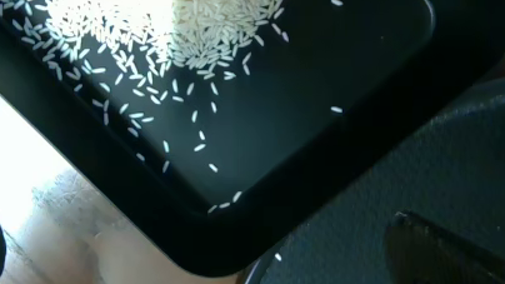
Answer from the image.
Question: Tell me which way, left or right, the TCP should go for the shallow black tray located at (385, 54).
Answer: right

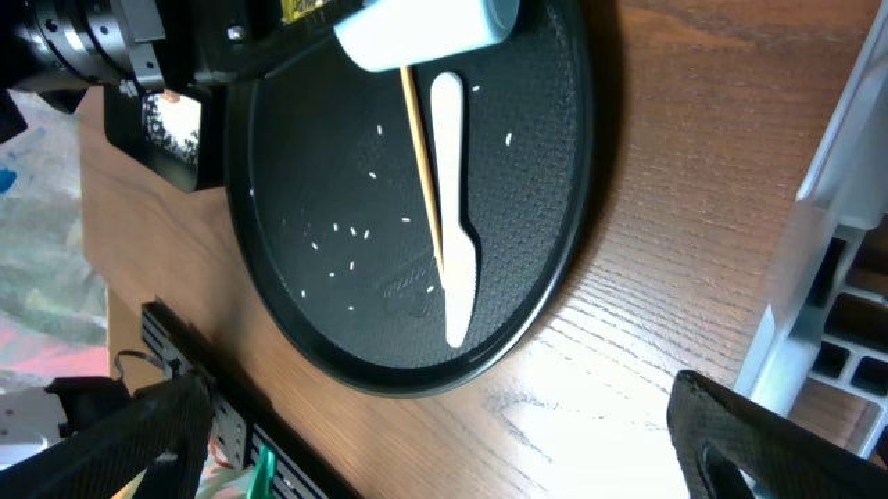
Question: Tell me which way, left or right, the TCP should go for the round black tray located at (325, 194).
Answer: left

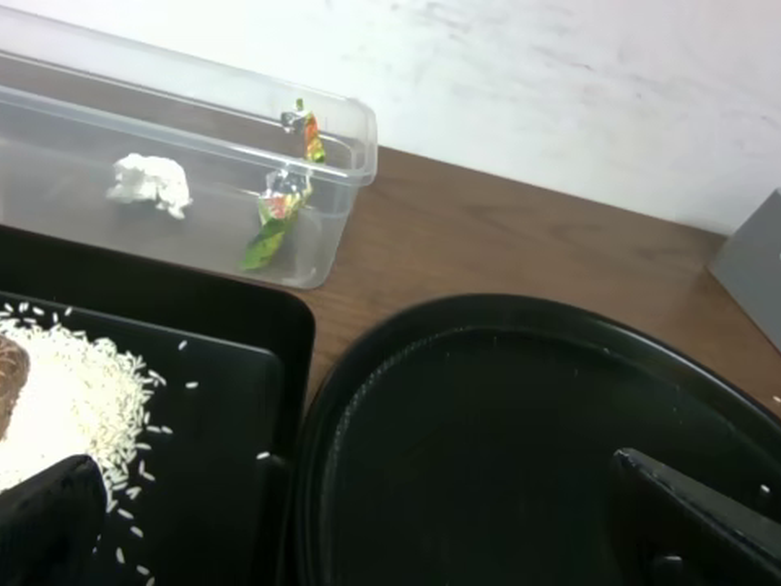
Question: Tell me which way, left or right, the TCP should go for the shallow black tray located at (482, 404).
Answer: right

